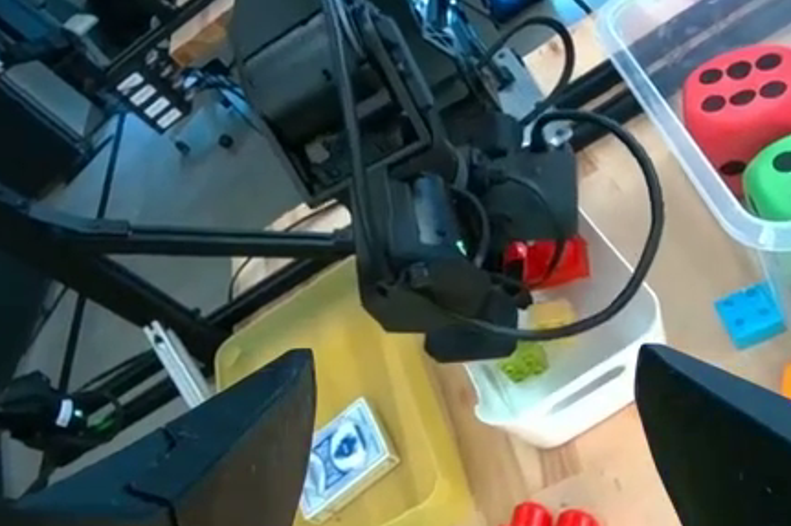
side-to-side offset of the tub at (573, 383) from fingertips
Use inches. right 3.1
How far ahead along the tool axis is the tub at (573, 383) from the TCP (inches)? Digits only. 9.1
